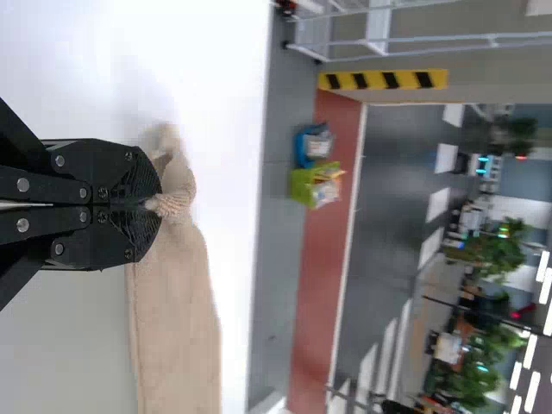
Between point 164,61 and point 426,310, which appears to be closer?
point 164,61

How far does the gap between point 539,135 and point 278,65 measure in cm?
1321.3

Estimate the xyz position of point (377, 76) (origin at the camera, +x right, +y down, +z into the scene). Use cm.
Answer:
(61.2, -76.6, 202.5)

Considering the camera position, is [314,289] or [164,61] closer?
[164,61]

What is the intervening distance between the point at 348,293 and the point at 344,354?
794mm

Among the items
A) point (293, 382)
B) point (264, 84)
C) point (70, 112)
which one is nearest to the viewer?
point (70, 112)

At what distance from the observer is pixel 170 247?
18.58 inches

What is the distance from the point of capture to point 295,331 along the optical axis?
2.676 meters

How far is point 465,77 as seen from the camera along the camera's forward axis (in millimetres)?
1764

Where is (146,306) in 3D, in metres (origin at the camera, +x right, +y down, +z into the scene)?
(-0.175, 0.139, 0.456)

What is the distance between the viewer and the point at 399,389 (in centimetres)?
677.1

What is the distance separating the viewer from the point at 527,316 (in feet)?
18.084

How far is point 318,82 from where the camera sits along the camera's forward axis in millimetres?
2277

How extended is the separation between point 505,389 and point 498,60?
1327.1 centimetres

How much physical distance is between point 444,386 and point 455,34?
10.518 metres

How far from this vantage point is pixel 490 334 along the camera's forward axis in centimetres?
1142.5

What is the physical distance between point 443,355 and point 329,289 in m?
6.785

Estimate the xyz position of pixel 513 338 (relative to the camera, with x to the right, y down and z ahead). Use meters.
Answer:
(7.870, 4.463, 11.076)

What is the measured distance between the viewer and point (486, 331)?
1159.4 cm

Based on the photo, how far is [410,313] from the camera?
6.392 m

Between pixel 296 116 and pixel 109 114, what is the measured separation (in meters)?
1.843

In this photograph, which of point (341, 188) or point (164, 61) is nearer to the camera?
point (164, 61)

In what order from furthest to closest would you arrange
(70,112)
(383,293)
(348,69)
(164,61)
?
(383,293), (348,69), (164,61), (70,112)
